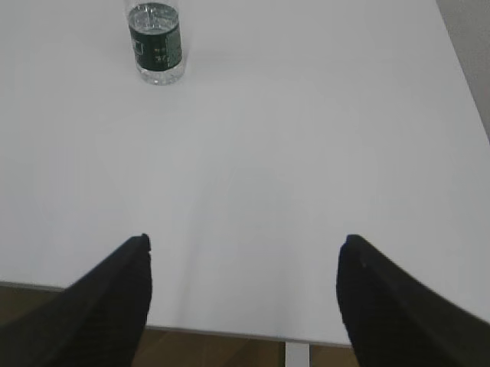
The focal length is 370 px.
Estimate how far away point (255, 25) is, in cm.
56.6
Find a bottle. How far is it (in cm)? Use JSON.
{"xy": [151, 18], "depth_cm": 40.7}
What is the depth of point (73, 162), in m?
0.406
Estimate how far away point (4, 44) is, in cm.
50.0
